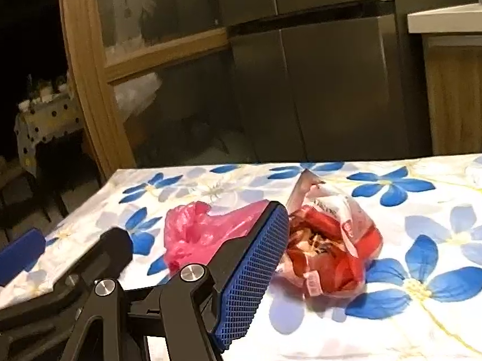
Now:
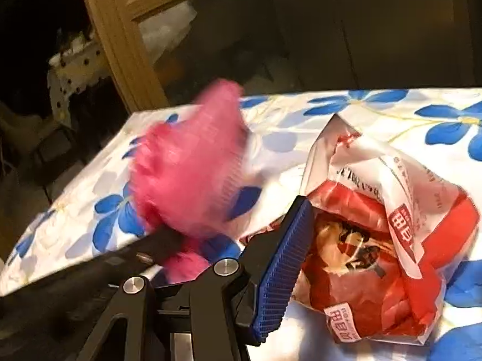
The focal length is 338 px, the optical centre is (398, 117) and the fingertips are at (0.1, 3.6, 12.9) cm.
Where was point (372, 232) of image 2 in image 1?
[328, 235]
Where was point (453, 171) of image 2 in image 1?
[369, 211]
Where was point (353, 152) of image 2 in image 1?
[321, 191]
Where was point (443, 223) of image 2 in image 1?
[363, 237]
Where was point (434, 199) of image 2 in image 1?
[358, 224]
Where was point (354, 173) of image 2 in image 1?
[321, 202]
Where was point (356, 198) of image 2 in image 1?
[321, 216]
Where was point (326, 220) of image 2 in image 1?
[302, 227]
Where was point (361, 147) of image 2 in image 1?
[325, 189]
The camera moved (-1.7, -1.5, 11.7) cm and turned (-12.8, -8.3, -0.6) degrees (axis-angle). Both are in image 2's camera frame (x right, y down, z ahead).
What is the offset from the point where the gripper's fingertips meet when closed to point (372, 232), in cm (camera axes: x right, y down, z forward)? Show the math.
In image 1: (328, 235)
Lens distortion: too large to triangulate
Depth by eye ≈ 10.8 cm
Right of the camera = (x − centre x) × depth ÷ focal length = (372 − 398) × 10.8 ÷ 338 = -0.8 cm
Down from the camera = (y − centre y) × depth ÷ focal length = (232 − 117) × 10.8 ÷ 338 = 3.7 cm
From the fingertips = (right, down, depth) − fingertips = (-0.8, 3.7, 10.8) − (0.1, 3.6, 12.9) = (-0.9, 0.1, -2.1) cm
Between the fingers? yes
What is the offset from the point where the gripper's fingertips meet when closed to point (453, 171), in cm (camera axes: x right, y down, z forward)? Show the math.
In image 1: (369, 211)
Lens distortion: too large to triangulate
Depth by eye ≈ 20.9 cm
Right of the camera = (x − centre x) × depth ÷ focal length = (453 − 398) × 20.9 ÷ 338 = 3.4 cm
Down from the camera = (y − centre y) × depth ÷ focal length = (171 − 117) × 20.9 ÷ 338 = 3.3 cm
From the fingertips = (right, down, depth) − fingertips = (3.4, 3.3, 20.9) − (0.1, 3.6, 12.9) = (3.3, -0.3, 8.0) cm
Between the fingers? no
